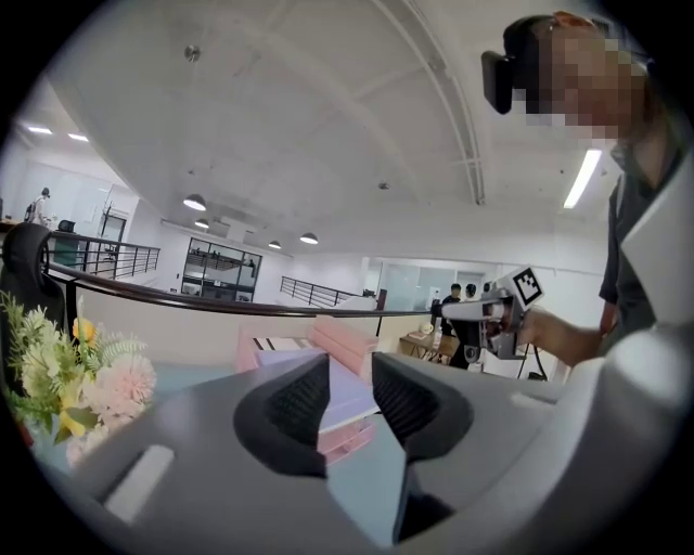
How far does the camera sit from the organizer at (338, 338)? Give it in m. Answer: Somewhere near 0.46 metres.
What depth would a depth sensor at the camera report for the spot at (308, 189)? Give it in m. Answer: That's 3.92 metres.
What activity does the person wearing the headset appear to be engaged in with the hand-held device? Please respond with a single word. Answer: Teleoperation
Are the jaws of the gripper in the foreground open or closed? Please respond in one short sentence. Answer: The jaws of the gripper are open.
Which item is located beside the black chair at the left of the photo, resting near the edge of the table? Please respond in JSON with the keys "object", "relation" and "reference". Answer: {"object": "flowers", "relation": "next to", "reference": "black chair"}
